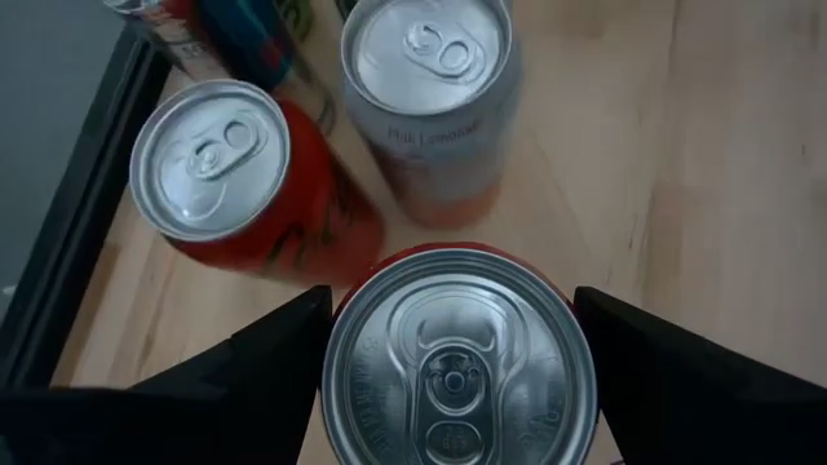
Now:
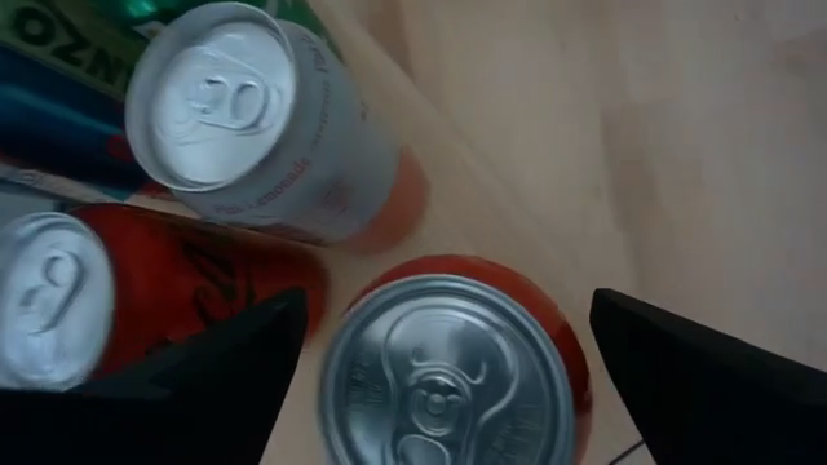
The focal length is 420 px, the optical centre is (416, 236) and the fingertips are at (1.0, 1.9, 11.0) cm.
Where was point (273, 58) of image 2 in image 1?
[486, 34]
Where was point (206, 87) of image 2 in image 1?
[423, 32]
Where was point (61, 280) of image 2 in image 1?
[235, 143]
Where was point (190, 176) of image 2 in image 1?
[371, 92]
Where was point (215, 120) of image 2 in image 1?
[421, 60]
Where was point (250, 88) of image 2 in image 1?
[459, 47]
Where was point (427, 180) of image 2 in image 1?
[500, 190]
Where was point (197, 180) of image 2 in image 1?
[376, 97]
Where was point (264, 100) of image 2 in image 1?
[471, 61]
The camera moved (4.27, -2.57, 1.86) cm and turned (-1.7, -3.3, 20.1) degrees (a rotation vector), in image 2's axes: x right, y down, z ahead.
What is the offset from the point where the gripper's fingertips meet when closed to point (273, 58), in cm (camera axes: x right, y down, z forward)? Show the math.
Same point in image 1: (486, 34)
Lens distortion: small
Corrected for the turn = (486, 34) rotated by (1.7, 3.3, -20.1) degrees = (434, 1)
Parallax in x = 434 − 273 = 161 px
Pixels from centre = 434 − 416 = 18 px
Depth = (focal length × move right − pixels from centre × move ahead) ÷ parallax = (420 × 4.27 − 18 × 1.86) ÷ 161 = (1793.4 − 33.48) ÷ 161 = 1759.92 ÷ 161 = 10.9 cm
Right of the camera = (x − centre x) × depth ÷ focal length = (273 − 416) × 10.9 ÷ 420 = -3.7 cm
Down from the camera = (y − centre y) × depth ÷ focal length = (58 − 236) × 10.9 ÷ 420 = -4.6 cm
From the fingertips = (right, down, depth) − fingertips = (-3.7, -4.6, 10.9) − (1.0, 1.9, 11.0) = (-4.7, -6.5, -0.1) cm
Between the fingers? no
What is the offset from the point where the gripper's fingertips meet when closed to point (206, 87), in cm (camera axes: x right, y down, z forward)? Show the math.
Same point in image 1: (423, 32)
Lens distortion: small
Corrected for the turn = (423, 32) rotated by (1.7, 3.3, -20.1) degrees = (373, 23)
Parallax in x = 373 − 206 = 167 px
Pixels from centre = 373 − 416 = -43 px
Depth = (focal length × move right − pixels from centre × move ahead) ÷ parallax = (420 × 4.27 − (-43) × 1.86) ÷ 167 = (1793.4 − (-79.98)) ÷ 167 = 1873.38 ÷ 167 = 11.2 cm
Right of the camera = (x − centre x) × depth ÷ focal length = (206 − 416) × 11.2 ÷ 420 = -5.6 cm
Down from the camera = (y − centre y) × depth ÷ focal length = (87 − 236) × 11.2 ÷ 420 = -4.0 cm
From the fingertips = (right, down, depth) − fingertips = (-5.6, -4.0, 11.2) − (1.0, 1.9, 11.0) = (-6.6, -5.9, 0.2) cm
Between the fingers? no
